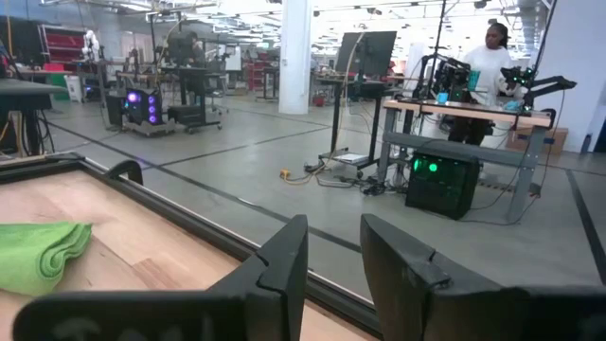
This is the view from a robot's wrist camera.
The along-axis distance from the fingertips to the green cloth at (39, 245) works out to 20 centimeters.
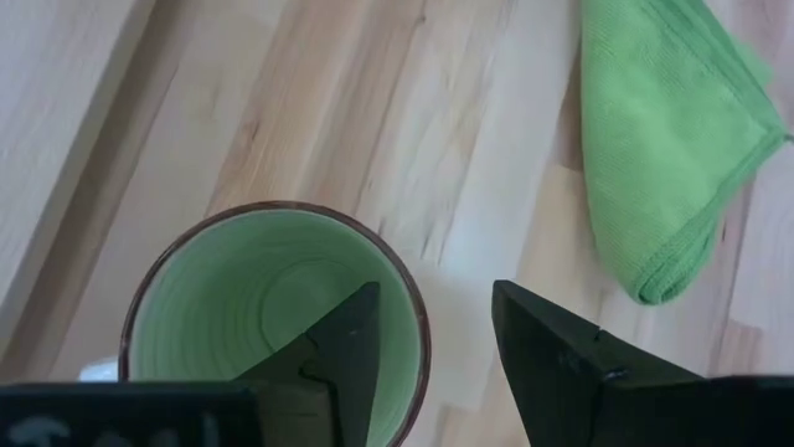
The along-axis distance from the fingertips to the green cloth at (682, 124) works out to 13 centimeters.
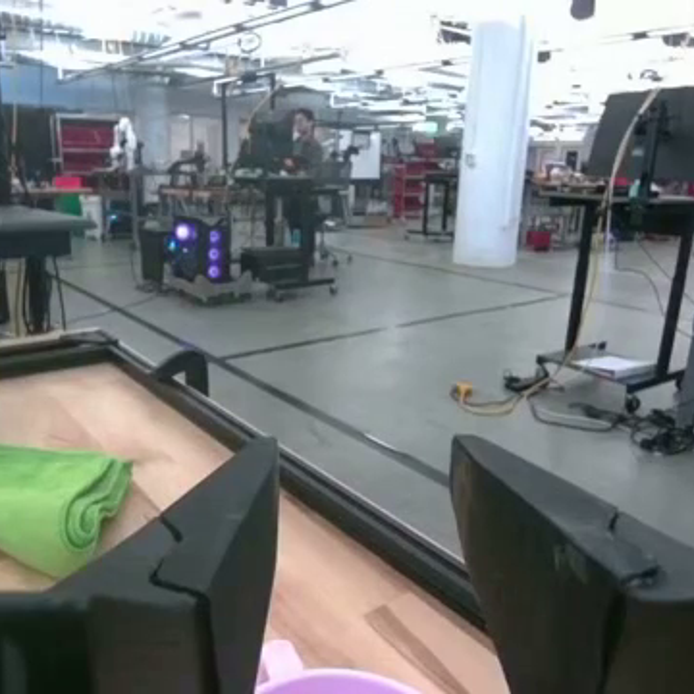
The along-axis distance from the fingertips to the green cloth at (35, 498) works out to 26 centimeters.
